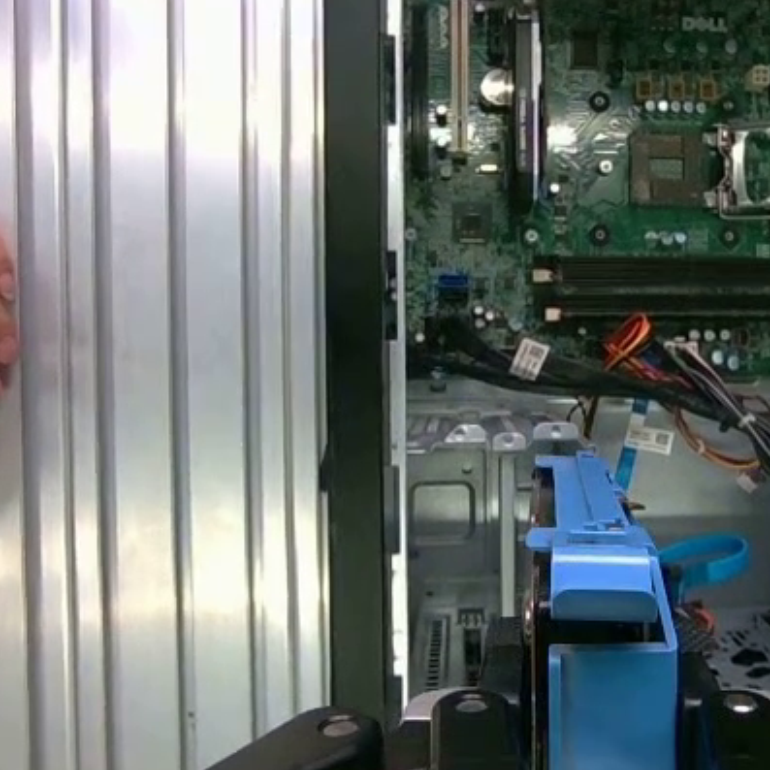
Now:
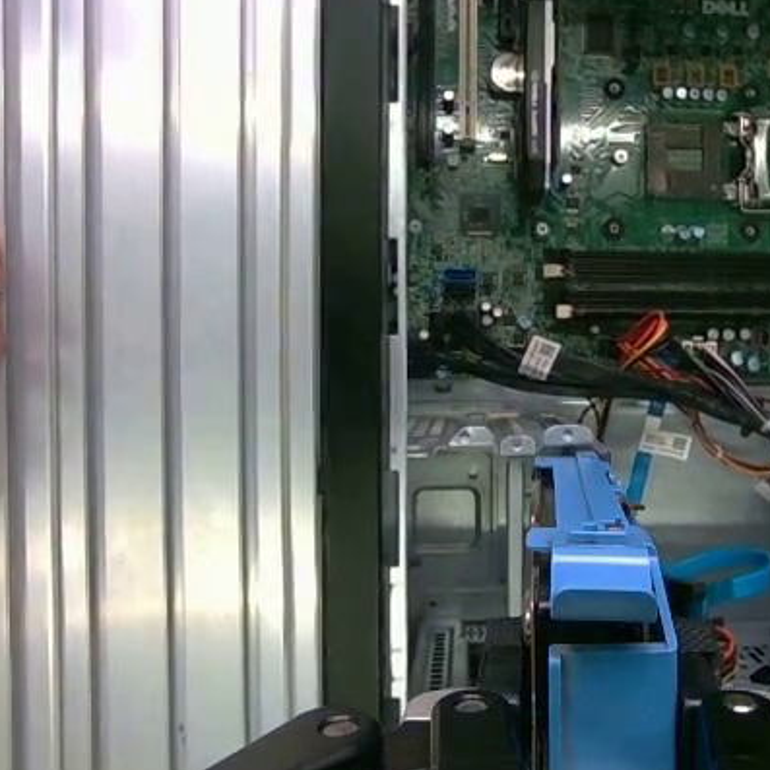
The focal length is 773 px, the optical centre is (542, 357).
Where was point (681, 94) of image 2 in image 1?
[663, 106]
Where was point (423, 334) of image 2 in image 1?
[419, 337]
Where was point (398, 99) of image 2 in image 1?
[395, 116]
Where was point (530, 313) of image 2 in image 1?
[520, 316]
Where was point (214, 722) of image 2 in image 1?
[222, 715]
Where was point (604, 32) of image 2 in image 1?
[589, 47]
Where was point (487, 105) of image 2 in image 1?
[478, 119]
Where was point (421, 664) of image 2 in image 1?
[420, 651]
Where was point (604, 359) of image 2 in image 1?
[591, 360]
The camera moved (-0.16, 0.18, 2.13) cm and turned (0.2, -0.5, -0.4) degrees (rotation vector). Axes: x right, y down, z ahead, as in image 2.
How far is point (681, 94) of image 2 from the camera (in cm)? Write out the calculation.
Match in image 1: (663, 106)
Lens distortion: small
With the camera's turn undone = (663, 106) rotated by (-0.2, 0.5, 0.4) degrees = (672, 110)
Parallax in y = 110 - 94 = 16 px
Pixels from centre = 110 - 357 = -247 px
Depth = (focal length * move down - pixels from centre * move ahead) / parallax = (773 * 0.18 - (-247) * 2.13) / 16 = (139.14 - (-526.11)) / 16 = 665.25 / 16 = 41.6 cm
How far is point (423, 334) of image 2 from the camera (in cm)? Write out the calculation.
Match in image 1: (419, 337)
Lens distortion: small
With the camera's turn undone = (419, 337) rotated by (-0.2, 0.5, 0.4) degrees = (426, 339)
Parallax in y = 339 - 334 = 5 px, too small to triangulate
Depth: about 39.0 cm
